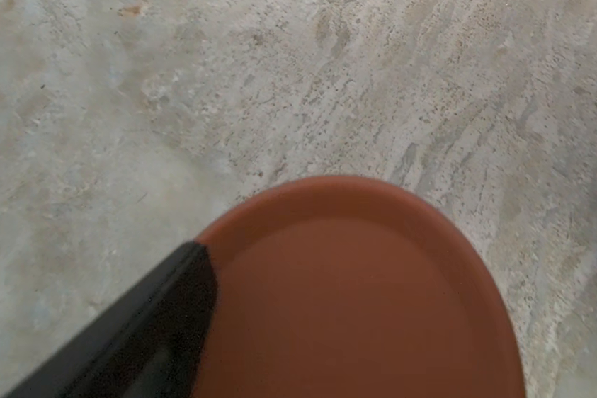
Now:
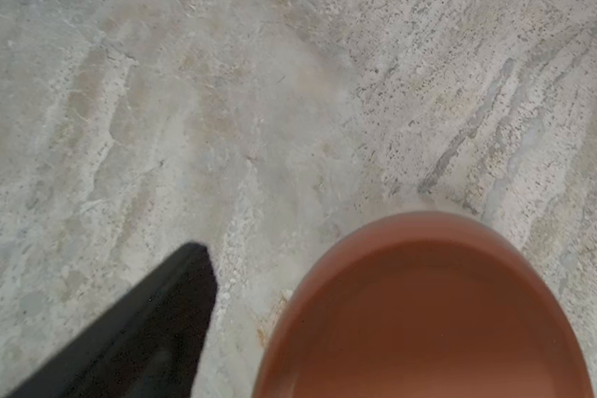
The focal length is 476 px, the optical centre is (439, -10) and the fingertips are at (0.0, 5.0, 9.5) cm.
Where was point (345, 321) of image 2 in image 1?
out of view
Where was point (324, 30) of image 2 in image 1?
[199, 133]
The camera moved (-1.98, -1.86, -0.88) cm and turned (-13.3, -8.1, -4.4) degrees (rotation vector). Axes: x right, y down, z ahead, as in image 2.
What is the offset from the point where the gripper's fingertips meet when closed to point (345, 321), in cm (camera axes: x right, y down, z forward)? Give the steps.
Same point in image 1: out of view, so can't triangulate
Depth ≈ 11.0 cm
Right of the camera ≈ -2.2 cm
Down from the camera ≈ 7.2 cm
From the fingertips = (right, down, depth) − fingertips = (-2.2, 7.2, 11.0) − (0.0, 5.0, 9.5) = (-2.2, 2.2, 1.5) cm
Between the fingers? no
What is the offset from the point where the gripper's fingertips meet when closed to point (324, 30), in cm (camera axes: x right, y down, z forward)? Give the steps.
Same point in image 1: (199, 133)
Lens distortion: small
Without the rotation = (199, 133) rotated by (13.3, 8.1, 4.4) degrees = (280, -1)
Shift in x = 280 − 324 = -44 px
Pixels from centre = 280 − 439 = -159 px
Depth = (focal length × move right − pixels from centre × move ahead) ÷ shift = (476 × (-1.98) − (-159) × (-0.88)) ÷ (-44) = (-942.48 − 139.92) ÷ (-44) = -1082.4 ÷ (-44) = 24.6 cm
Right of the camera ≈ -5.9 cm
Down from the camera ≈ 1.9 cm
From the fingertips = (right, down, depth) − fingertips = (-5.9, 1.9, 24.6) − (0.0, 5.0, 9.5) = (-5.9, -3.1, 15.1) cm
Between the fingers? no
